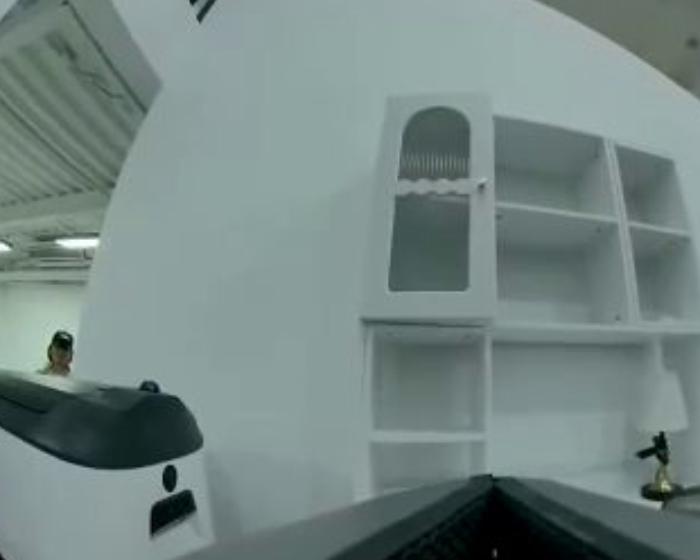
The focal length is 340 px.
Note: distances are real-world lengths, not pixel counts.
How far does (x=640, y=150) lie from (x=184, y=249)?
61.21 inches

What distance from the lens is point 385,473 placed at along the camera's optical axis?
2.872ft

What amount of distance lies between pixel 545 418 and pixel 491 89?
1310mm

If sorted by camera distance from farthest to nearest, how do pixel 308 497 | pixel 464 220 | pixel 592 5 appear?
pixel 592 5
pixel 308 497
pixel 464 220

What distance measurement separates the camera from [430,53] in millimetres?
1363

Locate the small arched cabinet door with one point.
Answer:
(427, 199)

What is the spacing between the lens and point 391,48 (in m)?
1.397

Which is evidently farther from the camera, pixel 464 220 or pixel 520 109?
pixel 520 109

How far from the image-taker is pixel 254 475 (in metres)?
0.955

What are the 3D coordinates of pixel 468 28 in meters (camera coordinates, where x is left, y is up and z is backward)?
(-0.468, 1.246, -1.409)

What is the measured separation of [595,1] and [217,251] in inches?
206.32

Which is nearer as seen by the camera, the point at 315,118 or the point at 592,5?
the point at 315,118

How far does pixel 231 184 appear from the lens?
1.268m

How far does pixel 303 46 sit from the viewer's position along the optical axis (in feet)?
4.812

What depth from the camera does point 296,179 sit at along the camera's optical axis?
4.017ft

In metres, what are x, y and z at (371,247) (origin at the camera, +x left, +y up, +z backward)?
(-0.047, 0.075, -0.802)

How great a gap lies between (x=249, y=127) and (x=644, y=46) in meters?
5.448

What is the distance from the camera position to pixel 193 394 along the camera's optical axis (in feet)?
3.495
